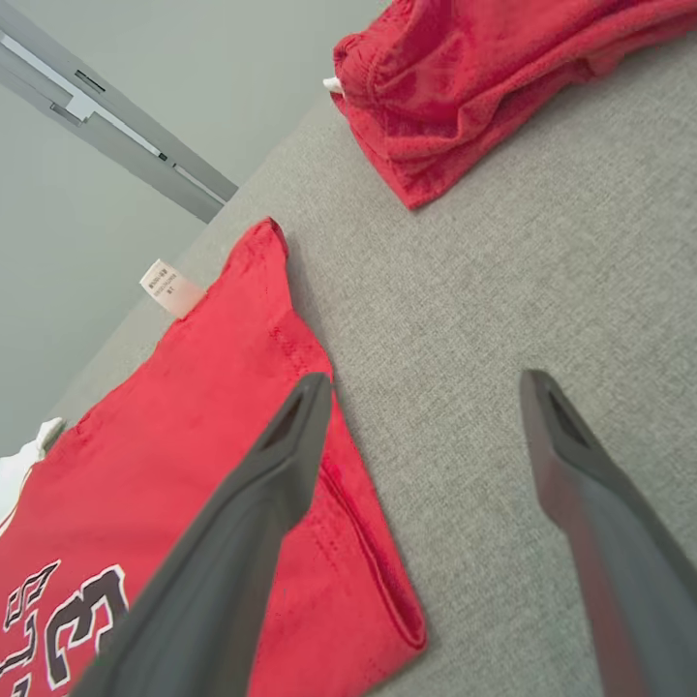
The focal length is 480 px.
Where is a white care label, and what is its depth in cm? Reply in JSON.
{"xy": [172, 291], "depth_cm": 28.2}
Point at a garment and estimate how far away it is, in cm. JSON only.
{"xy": [134, 468], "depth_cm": 26.5}
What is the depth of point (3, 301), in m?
0.678
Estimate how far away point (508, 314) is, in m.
0.164
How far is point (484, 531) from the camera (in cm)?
14.1
